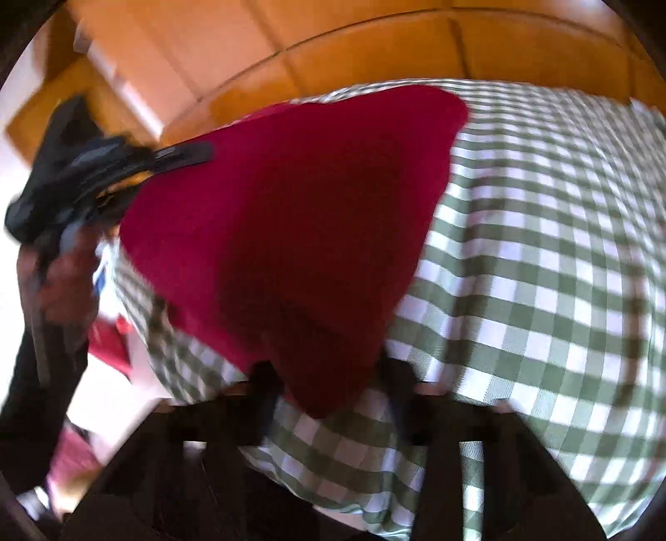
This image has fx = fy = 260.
- Of the spot at <456, 231> and the spot at <374, 390>, is the latter farther from the camera?
A: No
B: Yes
- A
- Quick check: how far is the spot at <322, 439> from the spot at <468, 98>?
A: 16.7in
B: 72.8in
C: 44.6in
D: 27.3in
- A
- How far does the spot at <187, 385> sit from the spot at <456, 231>?
A: 11.1in
B: 5.7in
- A
